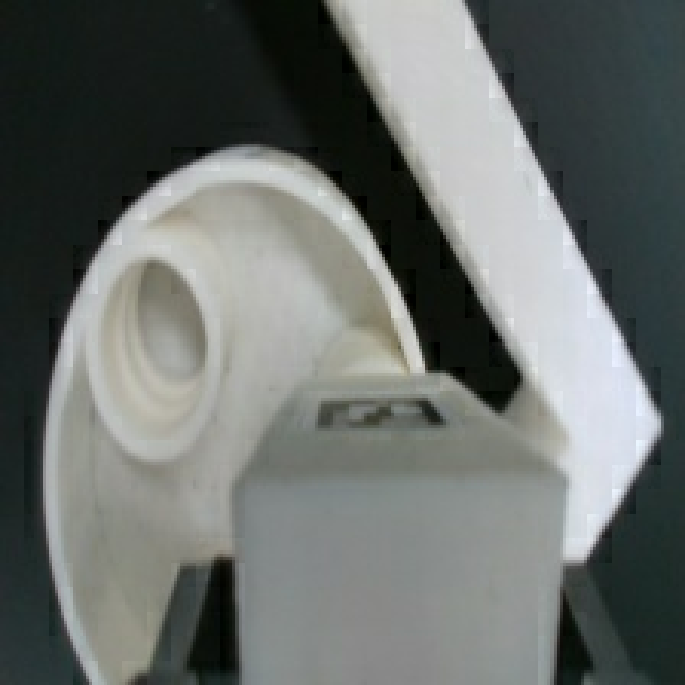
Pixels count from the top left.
- distance from camera to point (x=87, y=374): 134 millimeters
- camera depth of point (x=423, y=203): 146 millimeters
- straight-line distance point (x=87, y=374) to point (x=588, y=438): 137 millimeters
- point (x=600, y=331) depth from viewpoint: 126 millimeters
- point (x=588, y=438) camera distance: 131 millimeters
